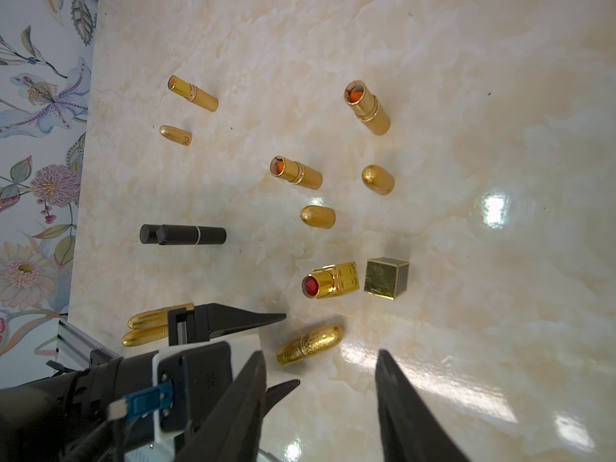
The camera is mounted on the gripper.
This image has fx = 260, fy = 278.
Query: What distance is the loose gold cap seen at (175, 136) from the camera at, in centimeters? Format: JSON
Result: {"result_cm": 36.5}
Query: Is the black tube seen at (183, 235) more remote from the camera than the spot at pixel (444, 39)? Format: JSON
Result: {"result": true}
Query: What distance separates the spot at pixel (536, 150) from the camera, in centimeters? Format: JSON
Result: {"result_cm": 16.3}
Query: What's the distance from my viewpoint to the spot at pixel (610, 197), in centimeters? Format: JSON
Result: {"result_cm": 14.3}
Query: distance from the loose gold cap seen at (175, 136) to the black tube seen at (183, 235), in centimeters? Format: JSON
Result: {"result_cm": 15.8}
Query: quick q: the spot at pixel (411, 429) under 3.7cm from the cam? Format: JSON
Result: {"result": false}
